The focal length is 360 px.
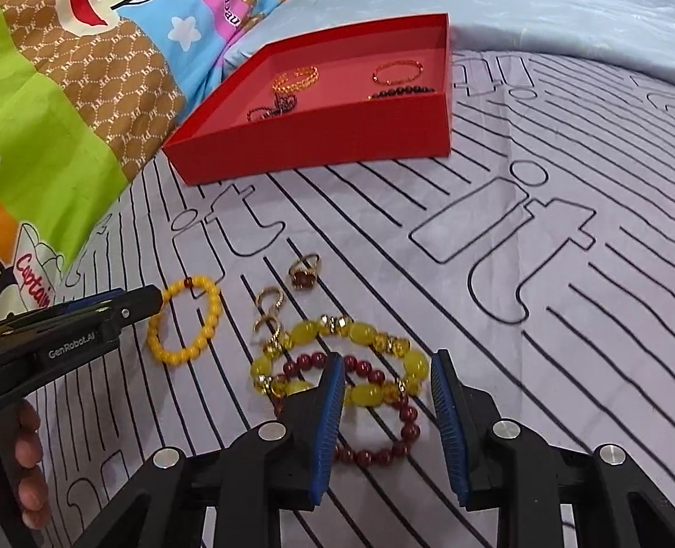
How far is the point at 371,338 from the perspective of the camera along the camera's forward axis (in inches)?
6.50

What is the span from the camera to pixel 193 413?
6.87 inches

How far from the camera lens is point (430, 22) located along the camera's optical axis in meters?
0.33

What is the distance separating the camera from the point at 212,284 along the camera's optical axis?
21.8 cm

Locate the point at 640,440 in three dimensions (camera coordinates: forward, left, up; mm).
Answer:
(96, -123, -71)

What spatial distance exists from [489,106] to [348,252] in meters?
0.18

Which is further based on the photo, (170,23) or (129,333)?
(170,23)

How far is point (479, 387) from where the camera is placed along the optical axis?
13.8 centimetres

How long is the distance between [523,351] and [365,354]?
0.07 m

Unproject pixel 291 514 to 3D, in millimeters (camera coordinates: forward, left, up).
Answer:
(131, 24, -105)

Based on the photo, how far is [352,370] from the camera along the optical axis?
160mm

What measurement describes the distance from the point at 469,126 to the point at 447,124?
2.06 inches

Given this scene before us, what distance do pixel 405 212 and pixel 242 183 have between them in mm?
147

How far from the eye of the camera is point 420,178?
223 millimetres

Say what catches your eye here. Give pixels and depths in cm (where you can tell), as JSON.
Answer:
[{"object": "dark red bead bracelet", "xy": [392, 453]}, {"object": "gold earring", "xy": [269, 305], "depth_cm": 20.0}, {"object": "red tray", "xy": [327, 148], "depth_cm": 24.5}, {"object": "large yellow stone bracelet", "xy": [361, 338]}, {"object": "yellow bead bracelet", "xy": [201, 332]}, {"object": "blue pillow", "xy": [586, 22], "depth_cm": 28.2}]

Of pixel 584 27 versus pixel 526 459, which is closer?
pixel 526 459

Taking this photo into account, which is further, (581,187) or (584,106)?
(584,106)

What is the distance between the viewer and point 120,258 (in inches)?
11.17
